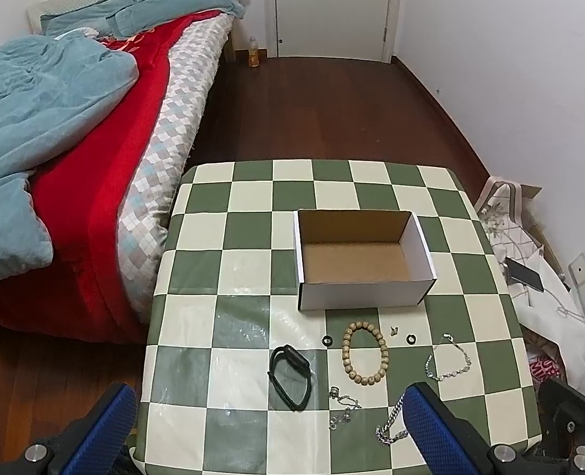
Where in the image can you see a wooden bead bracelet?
[364,359]

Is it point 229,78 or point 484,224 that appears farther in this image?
point 229,78

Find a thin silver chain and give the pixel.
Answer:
(448, 365)

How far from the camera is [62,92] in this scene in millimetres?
617

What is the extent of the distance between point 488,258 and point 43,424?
1188 mm

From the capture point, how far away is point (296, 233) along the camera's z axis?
0.42 meters

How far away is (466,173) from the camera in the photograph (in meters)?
1.37

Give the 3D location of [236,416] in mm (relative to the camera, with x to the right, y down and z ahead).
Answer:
(-64, 208, 334)

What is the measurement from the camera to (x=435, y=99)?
1669 mm

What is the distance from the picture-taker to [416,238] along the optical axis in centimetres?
44.2

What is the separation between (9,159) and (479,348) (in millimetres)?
877

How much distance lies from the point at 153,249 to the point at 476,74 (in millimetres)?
1533

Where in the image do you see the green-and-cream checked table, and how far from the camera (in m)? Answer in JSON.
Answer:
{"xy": [222, 332], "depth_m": 0.402}

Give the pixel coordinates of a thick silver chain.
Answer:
(384, 428)

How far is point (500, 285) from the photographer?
46.3 cm

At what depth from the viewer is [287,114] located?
1.57 m

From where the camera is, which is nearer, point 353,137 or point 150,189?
point 150,189

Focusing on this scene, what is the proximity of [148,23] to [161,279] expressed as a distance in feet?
5.45

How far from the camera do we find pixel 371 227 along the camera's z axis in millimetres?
478

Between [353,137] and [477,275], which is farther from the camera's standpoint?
[353,137]

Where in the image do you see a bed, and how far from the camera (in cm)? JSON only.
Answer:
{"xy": [95, 142], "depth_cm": 60.5}

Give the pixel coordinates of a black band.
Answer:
(290, 377)

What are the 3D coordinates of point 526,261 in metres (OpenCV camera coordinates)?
(0.717, 0.041, 0.804)
